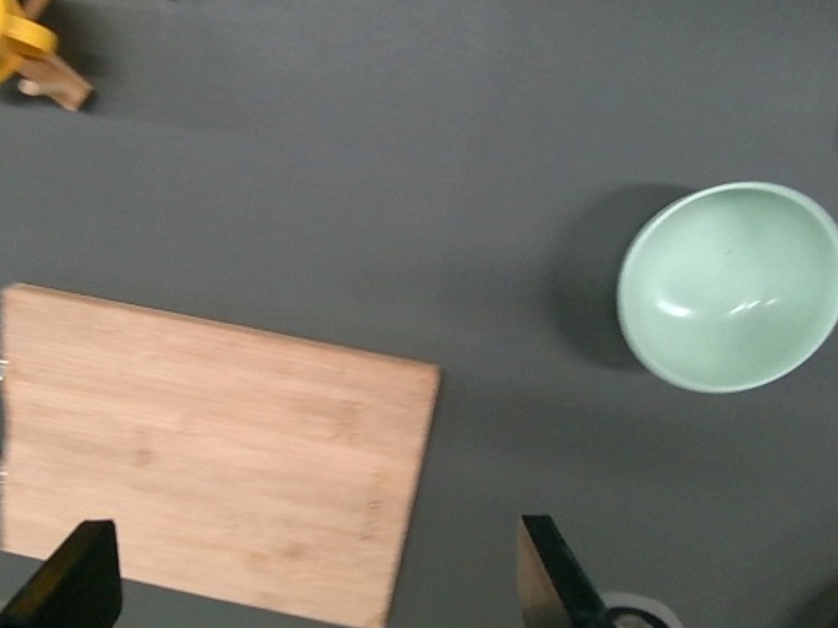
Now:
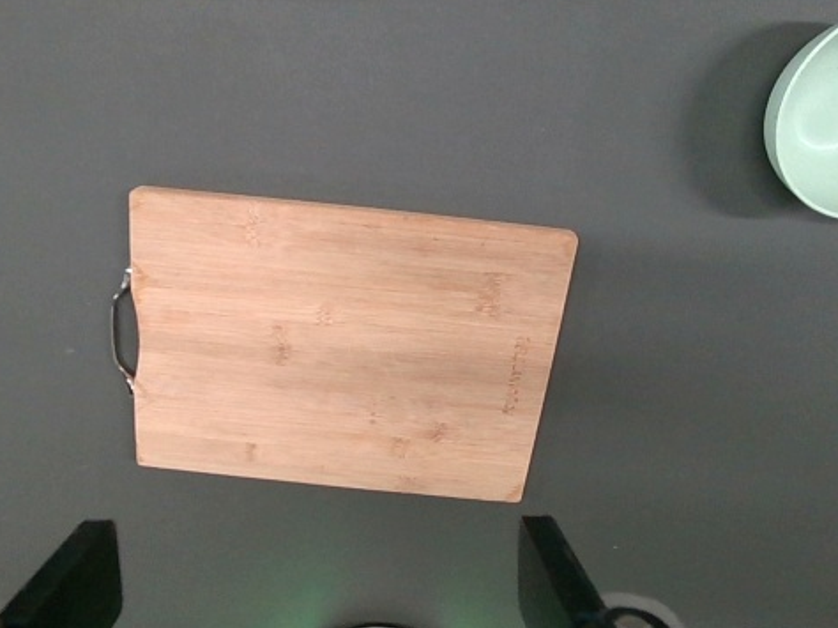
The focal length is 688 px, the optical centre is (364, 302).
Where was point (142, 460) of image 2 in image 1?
[8, 547]
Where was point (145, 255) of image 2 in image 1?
[16, 350]
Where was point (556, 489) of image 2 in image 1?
[418, 620]
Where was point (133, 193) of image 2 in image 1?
[7, 291]
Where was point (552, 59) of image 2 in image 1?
[416, 199]
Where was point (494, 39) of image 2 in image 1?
[359, 176]
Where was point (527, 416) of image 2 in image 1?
[386, 546]
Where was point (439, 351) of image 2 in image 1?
[297, 472]
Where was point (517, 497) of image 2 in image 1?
[376, 626]
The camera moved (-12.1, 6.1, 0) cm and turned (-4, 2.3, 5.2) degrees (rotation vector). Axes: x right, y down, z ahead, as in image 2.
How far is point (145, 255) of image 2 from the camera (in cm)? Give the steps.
In image 1: (16, 350)
Lens distortion: small
Without the rotation = (16, 350) rotated by (4, -2.3, -5.2) degrees = (-14, 336)
Shift in x = -14 - 145 = -159 px
Pixels from centre = -14 - 364 = -378 px
Depth = (focal length * move right - pixels from centre * move ahead) / shift = (688 * (-12.1) - (-378) * 0) / (-159) = (-8324.8 - 0) / (-159) = -8324.8 / (-159) = 52.4 cm
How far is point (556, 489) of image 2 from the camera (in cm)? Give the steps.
In image 1: (418, 620)
Lens distortion: small
Without the rotation = (418, 620) rotated by (4, -2.3, -5.2) degrees = (415, 558)
Shift in x = 415 - 556 = -141 px
Pixels from centre = 415 - 364 = 51 px
Depth = (focal length * move right - pixels from centre * move ahead) / shift = (688 * (-12.1) - 51 * 0) / (-141) = (-8324.8 - 0) / (-141) = -8324.8 / (-141) = 59.0 cm
